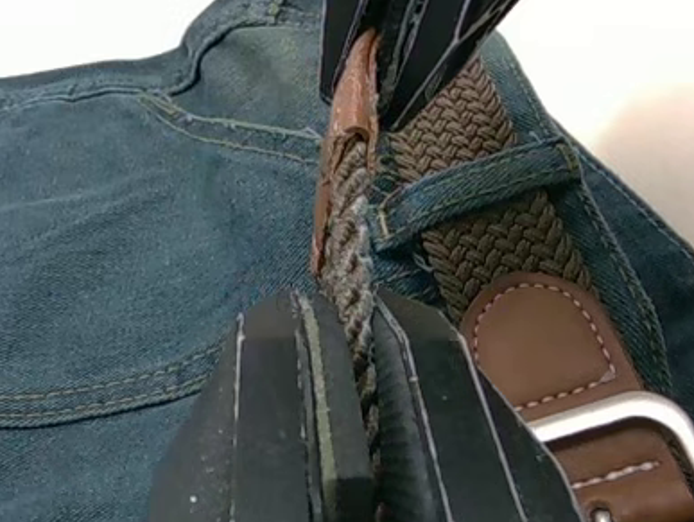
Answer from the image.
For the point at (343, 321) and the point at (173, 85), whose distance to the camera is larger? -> the point at (173, 85)
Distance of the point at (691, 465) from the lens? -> 0.131 m
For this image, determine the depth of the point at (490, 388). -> 0.069 m
